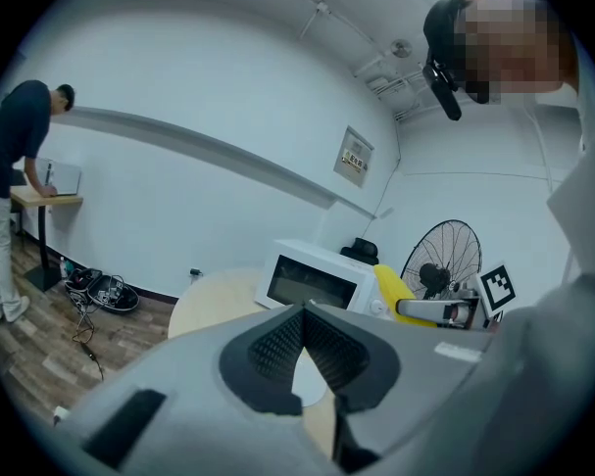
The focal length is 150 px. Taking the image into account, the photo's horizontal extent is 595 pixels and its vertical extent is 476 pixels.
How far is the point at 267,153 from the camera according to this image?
104.8 centimetres

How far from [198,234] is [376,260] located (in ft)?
6.160

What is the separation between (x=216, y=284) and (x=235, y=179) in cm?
93.1

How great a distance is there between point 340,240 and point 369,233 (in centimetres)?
42.0

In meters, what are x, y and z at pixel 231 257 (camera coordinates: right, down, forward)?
(-0.590, 0.174, 1.264)

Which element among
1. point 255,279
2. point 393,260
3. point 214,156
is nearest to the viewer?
point 255,279

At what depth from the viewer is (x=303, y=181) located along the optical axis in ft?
4.408

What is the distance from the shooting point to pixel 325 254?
586 millimetres

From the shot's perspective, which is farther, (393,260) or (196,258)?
(393,260)

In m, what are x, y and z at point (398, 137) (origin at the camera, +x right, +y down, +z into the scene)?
(1.473, -1.462, 1.642)

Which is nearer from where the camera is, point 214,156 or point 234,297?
point 234,297

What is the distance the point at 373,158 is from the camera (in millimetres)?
1520

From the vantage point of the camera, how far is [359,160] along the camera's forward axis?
1.456 m

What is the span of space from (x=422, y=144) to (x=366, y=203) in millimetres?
1147

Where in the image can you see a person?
(7, 191)

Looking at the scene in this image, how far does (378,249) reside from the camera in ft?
5.528

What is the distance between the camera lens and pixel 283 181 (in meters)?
1.321

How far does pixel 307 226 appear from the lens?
151.7cm
